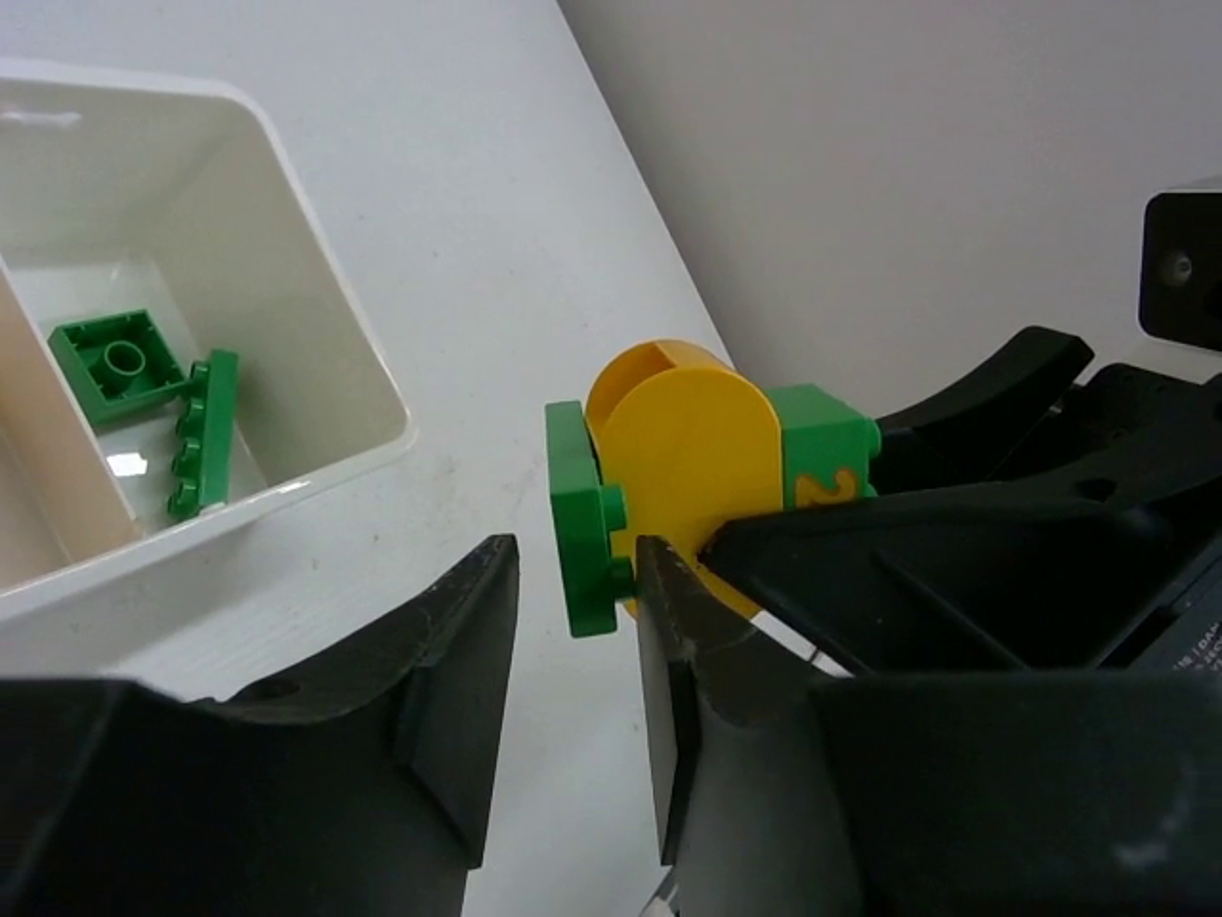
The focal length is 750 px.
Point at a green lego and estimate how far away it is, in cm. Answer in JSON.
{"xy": [587, 507], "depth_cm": 14.2}
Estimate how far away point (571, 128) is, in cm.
59.3
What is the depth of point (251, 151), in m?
0.260
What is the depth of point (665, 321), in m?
0.601
